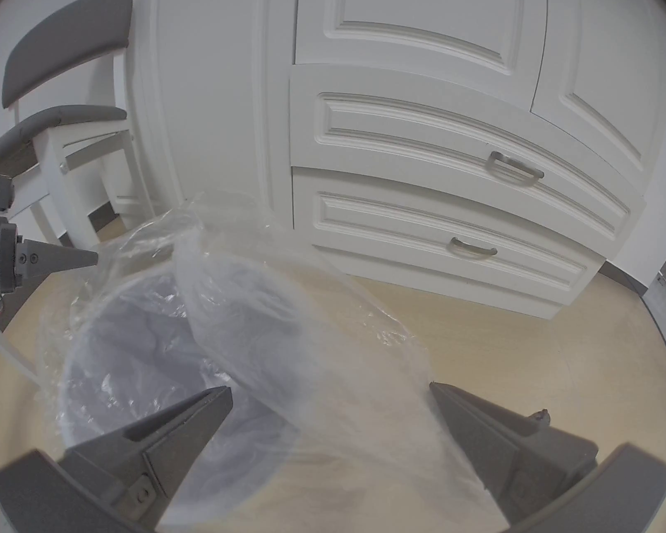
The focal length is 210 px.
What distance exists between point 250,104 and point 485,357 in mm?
705

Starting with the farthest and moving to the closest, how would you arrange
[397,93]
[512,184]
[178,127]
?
[178,127] > [512,184] > [397,93]

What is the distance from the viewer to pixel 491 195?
0.328 metres

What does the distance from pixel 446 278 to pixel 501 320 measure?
0.211 m

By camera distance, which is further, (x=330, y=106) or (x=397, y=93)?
(x=330, y=106)

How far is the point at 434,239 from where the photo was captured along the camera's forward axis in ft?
1.403

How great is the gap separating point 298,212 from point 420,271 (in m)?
0.316

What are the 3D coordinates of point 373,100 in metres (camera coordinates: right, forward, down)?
(0.065, 0.290, -0.263)

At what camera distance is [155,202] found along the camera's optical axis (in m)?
0.535

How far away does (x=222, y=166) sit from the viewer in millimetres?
428

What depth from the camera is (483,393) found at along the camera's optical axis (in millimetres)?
329

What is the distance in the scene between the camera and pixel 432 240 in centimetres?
43.4

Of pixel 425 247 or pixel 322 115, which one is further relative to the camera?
pixel 425 247

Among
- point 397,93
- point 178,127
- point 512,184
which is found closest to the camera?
point 397,93

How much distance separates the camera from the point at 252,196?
46.3 centimetres

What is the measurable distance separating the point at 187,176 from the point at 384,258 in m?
0.537

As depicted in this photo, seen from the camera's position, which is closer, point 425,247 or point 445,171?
point 445,171

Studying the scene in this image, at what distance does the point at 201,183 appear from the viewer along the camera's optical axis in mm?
466

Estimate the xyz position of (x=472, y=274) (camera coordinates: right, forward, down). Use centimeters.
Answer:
(32.9, 45.6, 1.6)

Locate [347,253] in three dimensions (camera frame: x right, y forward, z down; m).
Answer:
(0.035, 0.515, -0.032)

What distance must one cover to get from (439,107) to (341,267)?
1.312ft

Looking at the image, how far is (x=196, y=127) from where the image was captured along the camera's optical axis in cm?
37.4

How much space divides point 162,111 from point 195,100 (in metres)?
0.113
